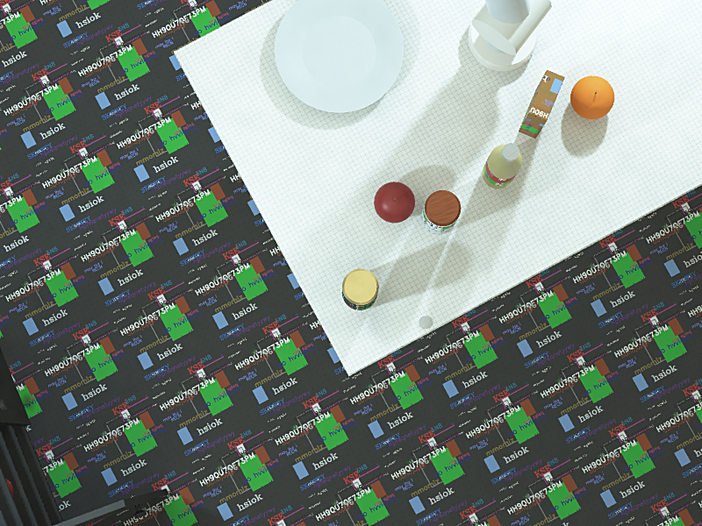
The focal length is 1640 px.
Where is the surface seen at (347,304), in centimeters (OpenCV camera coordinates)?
(-0.6, 7.7, 303.1)

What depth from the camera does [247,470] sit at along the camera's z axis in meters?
3.865

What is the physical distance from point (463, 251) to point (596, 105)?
0.364m

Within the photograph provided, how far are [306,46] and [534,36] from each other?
0.430 m

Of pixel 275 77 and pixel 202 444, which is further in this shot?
pixel 202 444

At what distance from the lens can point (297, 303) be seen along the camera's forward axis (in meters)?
3.909

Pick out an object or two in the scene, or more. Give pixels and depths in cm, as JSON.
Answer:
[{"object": "bottle", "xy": [502, 166], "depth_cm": 291.8}]

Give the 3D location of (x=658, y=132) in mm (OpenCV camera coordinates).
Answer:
(581, -246, 3101)

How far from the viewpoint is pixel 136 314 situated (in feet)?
12.806

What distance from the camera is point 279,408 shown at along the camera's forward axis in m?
3.881

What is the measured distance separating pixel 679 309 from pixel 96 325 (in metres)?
1.389

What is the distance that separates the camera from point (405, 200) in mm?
3016

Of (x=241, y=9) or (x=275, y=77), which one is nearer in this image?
(x=275, y=77)

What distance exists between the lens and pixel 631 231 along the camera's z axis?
154.86 inches

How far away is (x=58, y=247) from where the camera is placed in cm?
392.0

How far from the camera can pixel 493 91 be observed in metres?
3.108

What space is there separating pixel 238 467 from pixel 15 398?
0.542 metres
